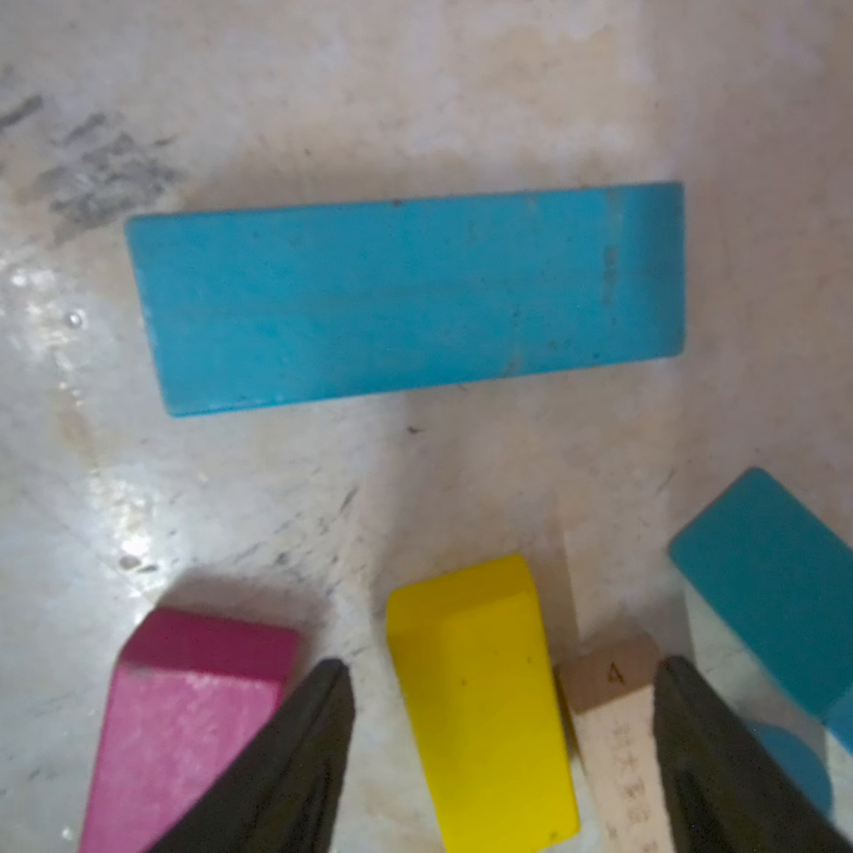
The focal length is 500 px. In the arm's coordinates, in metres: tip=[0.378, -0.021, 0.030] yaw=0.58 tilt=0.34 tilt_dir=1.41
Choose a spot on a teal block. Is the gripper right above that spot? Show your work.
Teal block: pixel (300, 304)
Spot straight below the gripper: (495, 669)
Gap right in the picture ~ -0.031 m
Gap up in the picture ~ 0.067 m
Picture right, in the arm's axes = (cos(yaw), sin(yaw)) = (cos(0.58), sin(0.58)) = (0.836, 0.548)
Picture up, in the arm's axes = (-sin(yaw), cos(yaw)) = (-0.548, 0.836)
Move = gap right * picture right + gap up * picture up = -0.031 * (0.836, 0.548) + 0.067 * (-0.548, 0.836) = (-0.063, 0.039) m
Goal = tip + move = (0.378, -0.021) + (-0.063, 0.039) = (0.315, 0.018) m
Distance to move = sqrt((-0.063)**2 + 0.039**2) = 0.074 m
Lined up (within 0.02 m)? 0.074 >= 0.02, so no
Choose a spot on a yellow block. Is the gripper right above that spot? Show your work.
Yellow block: pixel (464, 621)
Spot straight below the gripper: (495, 669)
Gap right in the picture ~ -0.006 m
Gap up in the picture ~ 0.011 m
Picture right, in the arm's axes = (cos(yaw), sin(yaw)) = (cos(0.58), sin(0.58)) = (0.836, 0.548)
Picture up, in the arm's axes = (-sin(yaw), cos(yaw)) = (-0.548, 0.836)
Move = gap right * picture right + gap up * picture up = -0.006 * (0.836, 0.548) + 0.011 * (-0.548, 0.836) = (-0.011, 0.006) m
Goal = tip + move = (0.378, -0.021) + (-0.011, 0.006) = (0.367, -0.015) m
Distance to move = sqrt((-0.011)**2 + 0.006**2) = 0.013 m
Lined up (within 0.02 m)? 0.013 < 0.02, so yes
